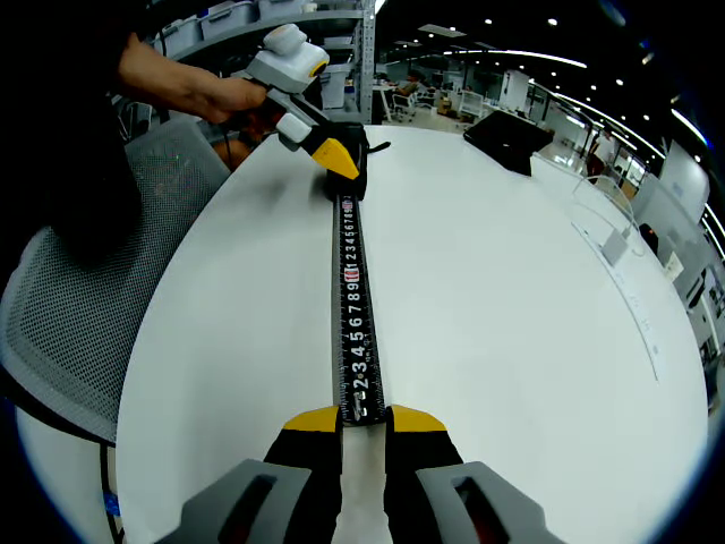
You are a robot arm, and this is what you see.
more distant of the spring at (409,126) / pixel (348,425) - no spring in this image
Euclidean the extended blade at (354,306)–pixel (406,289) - 50 mm
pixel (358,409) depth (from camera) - 110 mm
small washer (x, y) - not in this picture
